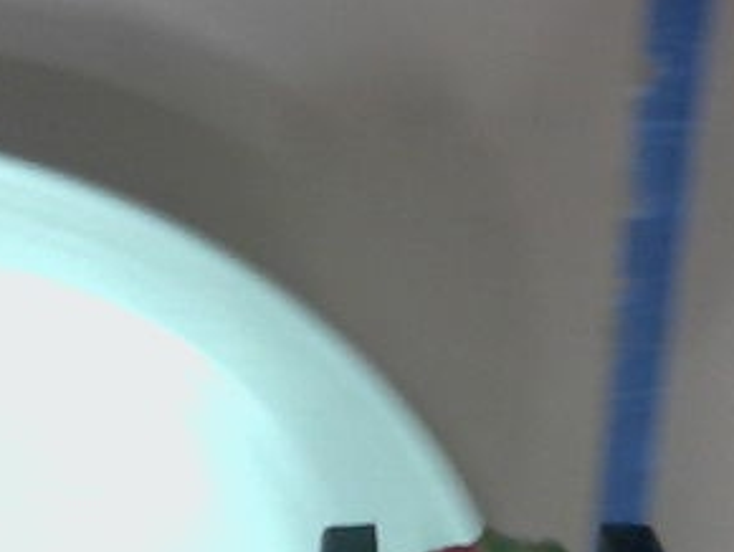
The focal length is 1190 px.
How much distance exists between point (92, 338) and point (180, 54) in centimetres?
4.9

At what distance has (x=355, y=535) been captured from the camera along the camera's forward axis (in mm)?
149

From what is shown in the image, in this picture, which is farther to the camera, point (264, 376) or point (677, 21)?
point (264, 376)

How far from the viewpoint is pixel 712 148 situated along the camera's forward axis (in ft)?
0.570

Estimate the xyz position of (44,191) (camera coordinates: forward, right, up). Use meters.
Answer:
(0.173, -0.046, 0.012)

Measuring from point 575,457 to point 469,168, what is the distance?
0.056 metres

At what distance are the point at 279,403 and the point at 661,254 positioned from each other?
66mm

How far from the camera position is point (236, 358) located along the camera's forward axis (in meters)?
0.191

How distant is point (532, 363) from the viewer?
7.50 inches

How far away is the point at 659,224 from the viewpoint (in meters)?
0.180

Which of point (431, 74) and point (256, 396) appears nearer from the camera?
point (431, 74)

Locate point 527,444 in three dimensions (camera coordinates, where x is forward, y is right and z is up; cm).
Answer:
(19.8, 2.7, -2.8)

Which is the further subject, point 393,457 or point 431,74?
point 393,457

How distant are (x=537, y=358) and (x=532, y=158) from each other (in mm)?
34

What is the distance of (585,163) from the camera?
175 millimetres

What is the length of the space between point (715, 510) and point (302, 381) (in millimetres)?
76

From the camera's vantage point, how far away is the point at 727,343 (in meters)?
0.188

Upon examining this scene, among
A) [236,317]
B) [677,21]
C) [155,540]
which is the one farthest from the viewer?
[155,540]

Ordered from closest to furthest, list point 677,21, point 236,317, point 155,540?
1. point 677,21
2. point 236,317
3. point 155,540

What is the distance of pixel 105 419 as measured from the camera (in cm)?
19.7

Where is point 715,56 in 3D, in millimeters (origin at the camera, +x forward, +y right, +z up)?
(167, 49, 31)

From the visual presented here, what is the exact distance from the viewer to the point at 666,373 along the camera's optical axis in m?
0.191
